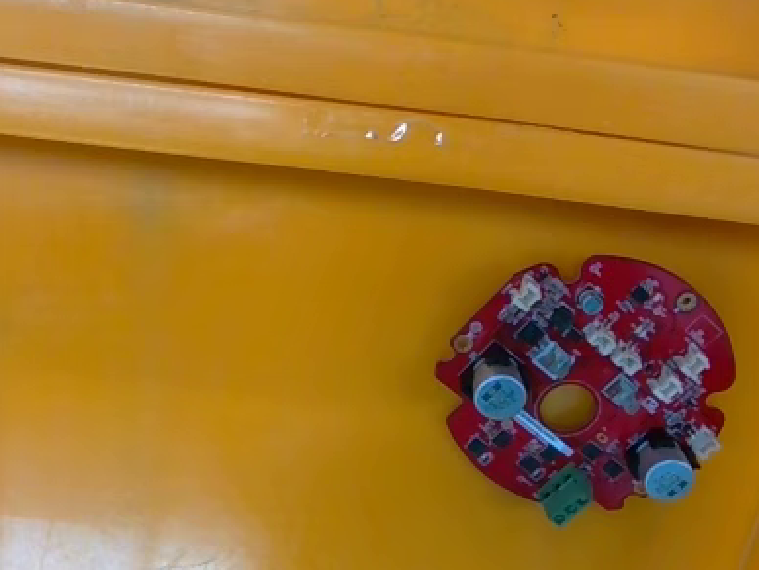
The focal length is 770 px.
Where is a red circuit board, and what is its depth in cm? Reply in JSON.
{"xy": [656, 322], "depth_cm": 23.6}
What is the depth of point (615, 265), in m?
0.232
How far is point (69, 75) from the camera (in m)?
0.164
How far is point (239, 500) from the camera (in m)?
0.269
